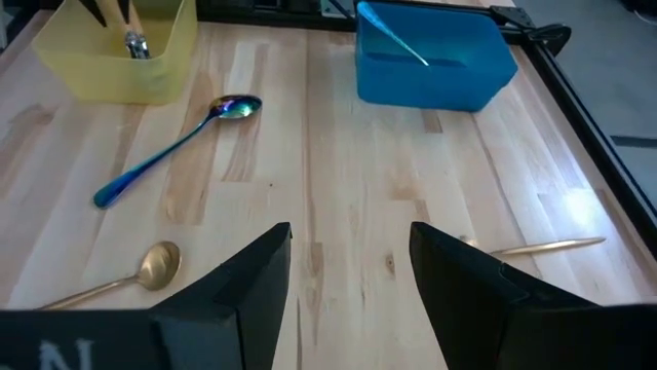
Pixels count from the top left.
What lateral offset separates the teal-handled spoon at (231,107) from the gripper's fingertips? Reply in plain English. My estimate is 117 millimeters left.
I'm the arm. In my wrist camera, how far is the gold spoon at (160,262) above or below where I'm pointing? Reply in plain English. Moving 102 millimeters down aligns it.
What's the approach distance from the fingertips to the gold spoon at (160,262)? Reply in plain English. 135 millimeters.
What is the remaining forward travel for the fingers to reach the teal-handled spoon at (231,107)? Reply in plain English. Close to 281 millimeters.
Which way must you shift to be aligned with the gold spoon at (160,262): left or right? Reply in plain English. I'm going with left.
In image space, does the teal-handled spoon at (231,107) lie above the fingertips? Yes.
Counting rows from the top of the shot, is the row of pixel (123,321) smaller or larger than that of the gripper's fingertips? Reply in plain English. The row number is larger for pixel (123,321).
